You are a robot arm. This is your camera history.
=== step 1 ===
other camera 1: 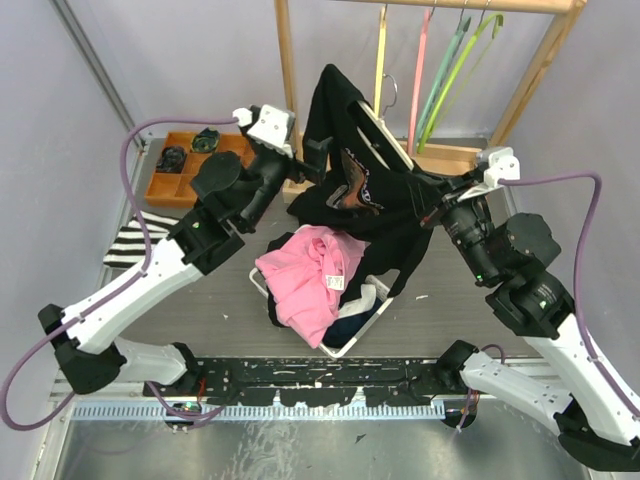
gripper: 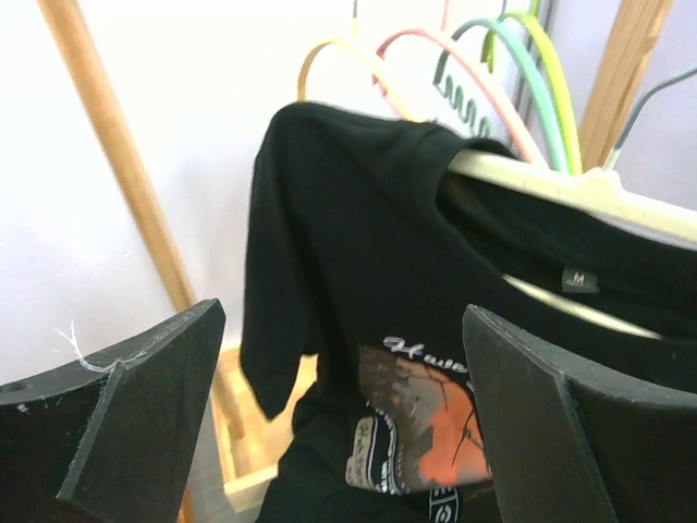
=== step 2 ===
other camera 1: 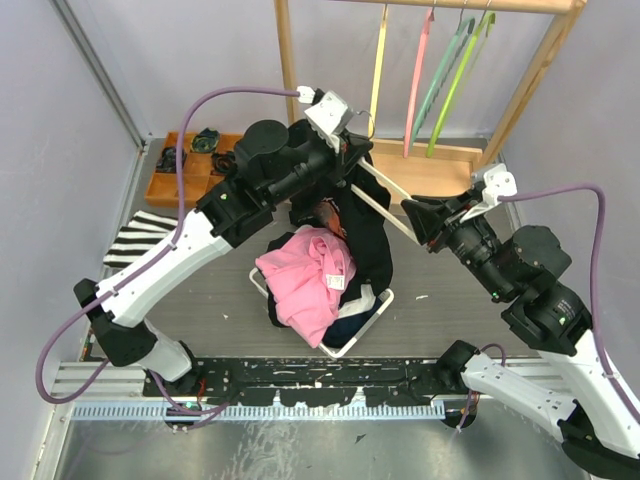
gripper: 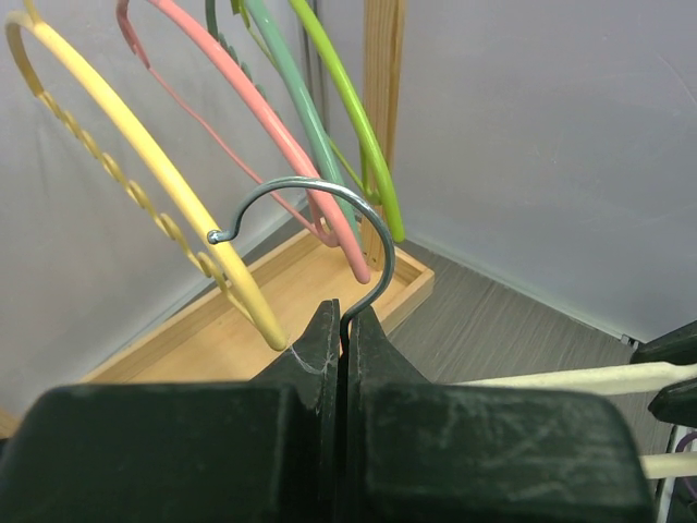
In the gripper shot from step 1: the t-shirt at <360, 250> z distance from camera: 270 millimeters
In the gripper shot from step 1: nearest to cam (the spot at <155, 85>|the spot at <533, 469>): the spot at <533, 469>
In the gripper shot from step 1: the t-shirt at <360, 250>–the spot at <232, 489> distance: 390 millimeters
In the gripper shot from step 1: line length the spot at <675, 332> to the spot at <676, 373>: 20 millimeters
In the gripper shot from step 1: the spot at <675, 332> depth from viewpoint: 191 millimeters
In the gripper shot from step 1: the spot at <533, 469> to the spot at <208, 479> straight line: 578 millimeters
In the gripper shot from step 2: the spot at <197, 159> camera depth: 665 millimeters
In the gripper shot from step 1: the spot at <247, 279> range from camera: 325 millimeters
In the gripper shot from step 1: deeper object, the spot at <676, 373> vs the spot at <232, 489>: the spot at <232, 489>
